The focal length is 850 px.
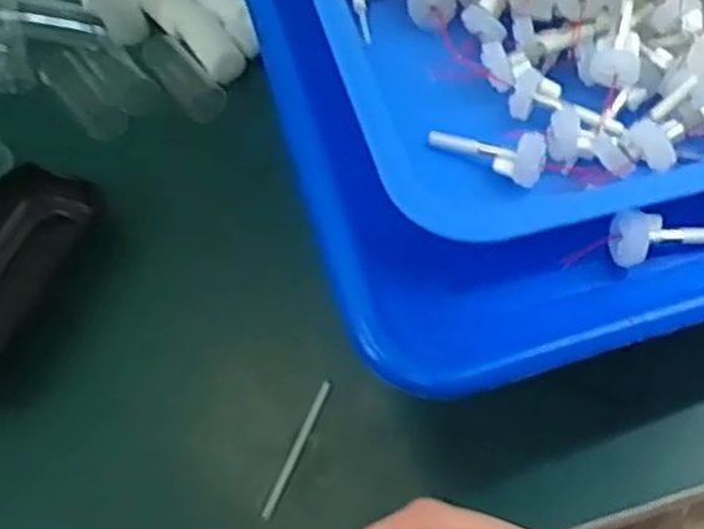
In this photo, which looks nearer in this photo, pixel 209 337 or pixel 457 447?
pixel 457 447

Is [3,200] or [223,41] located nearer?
[3,200]

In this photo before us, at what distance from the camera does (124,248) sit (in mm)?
432

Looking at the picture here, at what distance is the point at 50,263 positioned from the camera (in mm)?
406

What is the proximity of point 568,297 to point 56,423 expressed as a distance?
0.239 m

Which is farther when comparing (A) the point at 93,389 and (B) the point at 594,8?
(A) the point at 93,389

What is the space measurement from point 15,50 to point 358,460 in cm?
29.4

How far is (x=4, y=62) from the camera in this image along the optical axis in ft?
1.575

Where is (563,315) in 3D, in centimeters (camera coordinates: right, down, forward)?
(8.1, 1.9, 31.5)

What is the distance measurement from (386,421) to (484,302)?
0.082 m

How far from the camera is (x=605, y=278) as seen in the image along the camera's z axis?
1.044 ft

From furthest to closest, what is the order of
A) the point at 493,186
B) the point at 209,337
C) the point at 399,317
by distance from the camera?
the point at 209,337, the point at 493,186, the point at 399,317

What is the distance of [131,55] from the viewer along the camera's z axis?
0.468 meters

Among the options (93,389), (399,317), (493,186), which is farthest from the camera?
(93,389)

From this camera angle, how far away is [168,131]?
1.467 feet

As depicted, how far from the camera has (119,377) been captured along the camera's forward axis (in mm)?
428

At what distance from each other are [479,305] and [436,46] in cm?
12.3

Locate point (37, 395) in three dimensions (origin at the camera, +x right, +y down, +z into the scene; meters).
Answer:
(-0.136, 0.058, 0.400)

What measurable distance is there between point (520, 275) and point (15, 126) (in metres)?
0.307

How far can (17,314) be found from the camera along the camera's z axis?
40.2 cm

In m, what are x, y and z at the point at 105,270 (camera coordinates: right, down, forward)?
(-0.113, 0.003, 0.425)

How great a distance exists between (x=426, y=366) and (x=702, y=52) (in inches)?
6.67

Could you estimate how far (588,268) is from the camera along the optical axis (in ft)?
1.046
